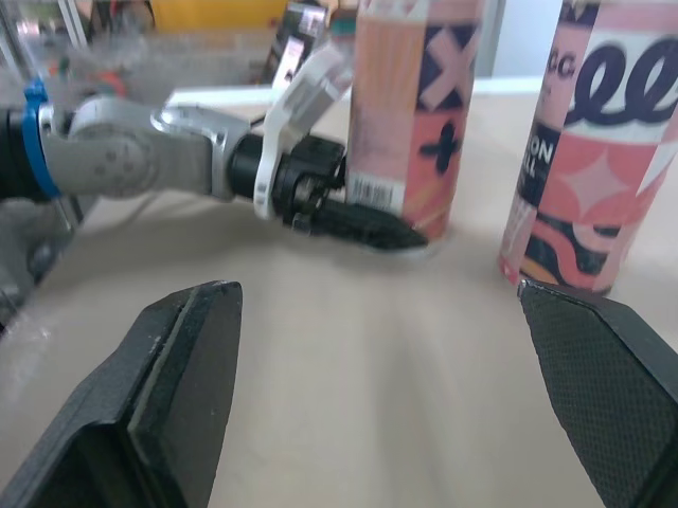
* **depth to the spot at pixel (435, 155):** 24.8 centimeters.
* **depth to the spot at pixel (212, 309):** 7.7 centimeters.
* **depth to the spot at pixel (350, 322):** 22.3 centimeters.
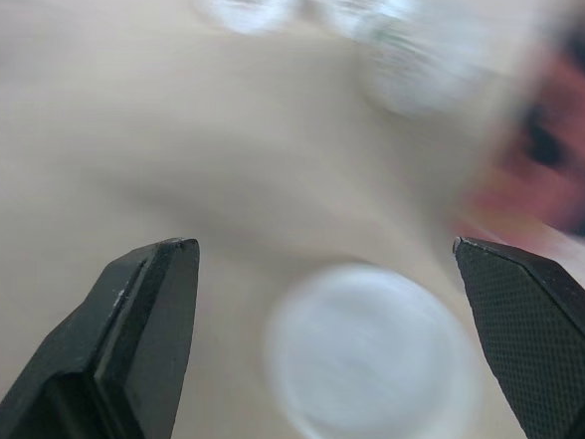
* **depth to the spot at pixel (398, 226):** 17.3 centimeters.
* **depth to the spot at pixel (538, 239):** 12.8 centimeters.
* **depth to the spot at pixel (535, 238):** 12.9 centimeters.
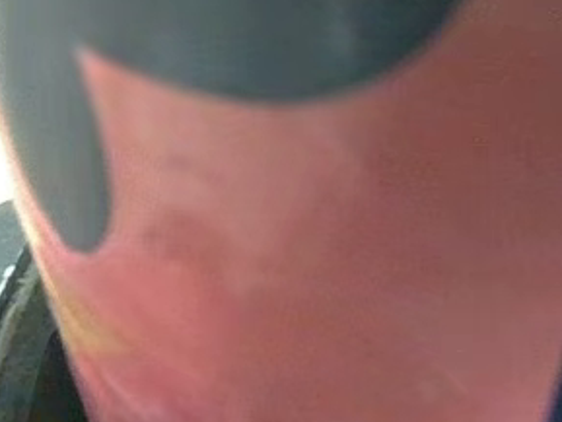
* **depth to the spot at pixel (535, 205):** 4.6 centimeters.
* **depth to the spot at pixel (154, 80):** 4.8 centimeters.
* **depth to the spot at pixel (255, 113):** 4.6 centimeters.
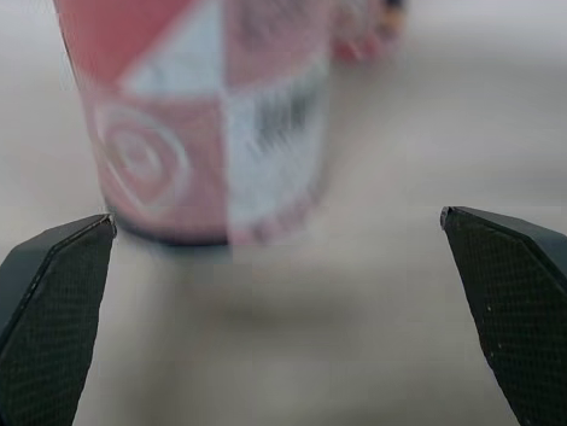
* **depth to the spot at pixel (140, 237):** 13.0 centimeters.
* **depth to the spot at pixel (510, 260):** 8.2 centimeters.
* **depth to the spot at pixel (272, 413):** 9.6 centimeters.
